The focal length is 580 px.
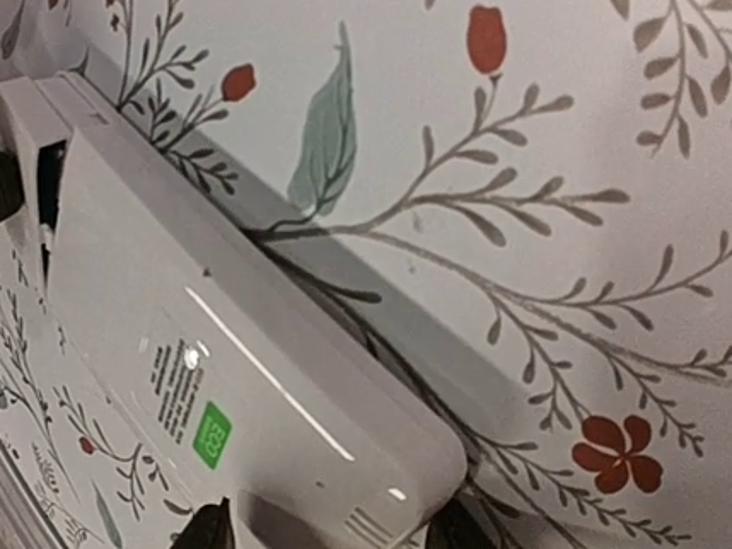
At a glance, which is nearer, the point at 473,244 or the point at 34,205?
the point at 473,244

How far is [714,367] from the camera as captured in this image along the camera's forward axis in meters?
0.068

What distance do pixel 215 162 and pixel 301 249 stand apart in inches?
1.03

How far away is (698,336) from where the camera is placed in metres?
0.068

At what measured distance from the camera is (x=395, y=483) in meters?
0.079

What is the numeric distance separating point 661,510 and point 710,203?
0.150 ft

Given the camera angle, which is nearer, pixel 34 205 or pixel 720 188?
pixel 720 188

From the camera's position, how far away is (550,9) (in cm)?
6.9

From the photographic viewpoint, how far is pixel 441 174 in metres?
0.084

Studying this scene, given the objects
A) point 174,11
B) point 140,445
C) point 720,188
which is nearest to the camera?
point 720,188

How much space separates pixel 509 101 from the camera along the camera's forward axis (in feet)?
0.247

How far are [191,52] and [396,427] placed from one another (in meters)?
0.081

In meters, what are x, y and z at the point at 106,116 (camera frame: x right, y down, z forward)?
(-0.057, -0.034, 0.116)

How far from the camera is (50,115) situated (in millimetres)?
115

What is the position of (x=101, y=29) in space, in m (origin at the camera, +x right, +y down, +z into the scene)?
(-0.065, -0.060, 0.124)

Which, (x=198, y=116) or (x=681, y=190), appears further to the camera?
(x=198, y=116)

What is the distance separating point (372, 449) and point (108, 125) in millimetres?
86

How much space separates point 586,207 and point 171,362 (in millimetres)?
74

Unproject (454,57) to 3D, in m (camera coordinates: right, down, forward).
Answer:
(0.013, -0.031, 0.078)

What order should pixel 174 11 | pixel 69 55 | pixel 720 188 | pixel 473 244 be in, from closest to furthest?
pixel 720 188
pixel 473 244
pixel 174 11
pixel 69 55

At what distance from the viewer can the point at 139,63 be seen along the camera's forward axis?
0.387 ft

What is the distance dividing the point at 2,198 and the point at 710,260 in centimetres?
14.3

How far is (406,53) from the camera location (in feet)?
0.269
